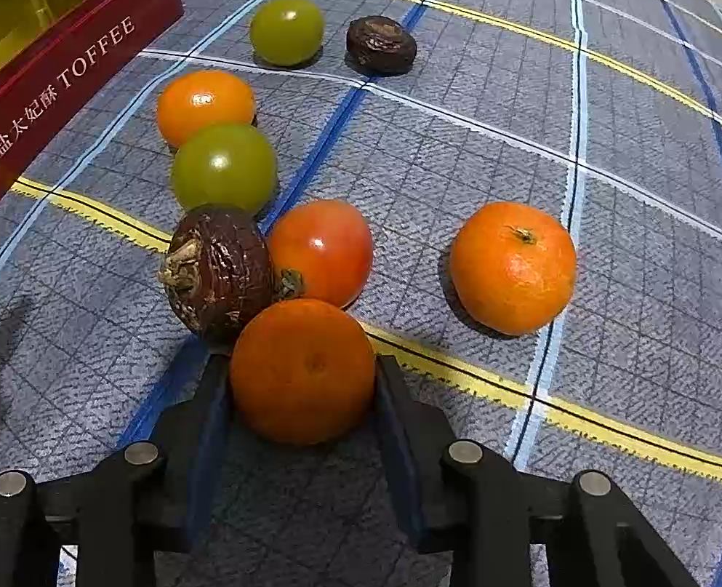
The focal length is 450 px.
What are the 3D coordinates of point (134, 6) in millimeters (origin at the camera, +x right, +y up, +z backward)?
(-124, 161, -189)

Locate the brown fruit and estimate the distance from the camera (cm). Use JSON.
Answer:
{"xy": [219, 268], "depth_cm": 11.2}

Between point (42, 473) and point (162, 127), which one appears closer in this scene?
point (42, 473)

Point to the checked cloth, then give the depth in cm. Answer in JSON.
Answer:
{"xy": [630, 167], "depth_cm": 17.8}

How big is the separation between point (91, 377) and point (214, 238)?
65 millimetres

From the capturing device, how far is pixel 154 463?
0.235 ft

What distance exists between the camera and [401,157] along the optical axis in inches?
6.75

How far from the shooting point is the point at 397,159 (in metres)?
0.171

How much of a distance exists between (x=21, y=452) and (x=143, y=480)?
0.086 metres

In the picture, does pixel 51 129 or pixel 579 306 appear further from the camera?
pixel 51 129

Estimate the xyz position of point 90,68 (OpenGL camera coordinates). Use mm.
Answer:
(-140, 117, -181)

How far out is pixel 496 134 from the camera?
18.3 cm

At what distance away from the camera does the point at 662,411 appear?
127 mm

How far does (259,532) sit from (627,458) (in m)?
0.115

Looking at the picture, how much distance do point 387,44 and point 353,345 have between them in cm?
14.6

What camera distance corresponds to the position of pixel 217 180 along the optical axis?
13.0 centimetres

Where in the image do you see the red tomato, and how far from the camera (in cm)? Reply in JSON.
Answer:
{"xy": [324, 249], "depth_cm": 12.2}

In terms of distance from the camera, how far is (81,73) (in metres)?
0.176

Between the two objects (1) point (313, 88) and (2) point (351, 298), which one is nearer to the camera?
(2) point (351, 298)

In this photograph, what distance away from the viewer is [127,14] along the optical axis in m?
0.187
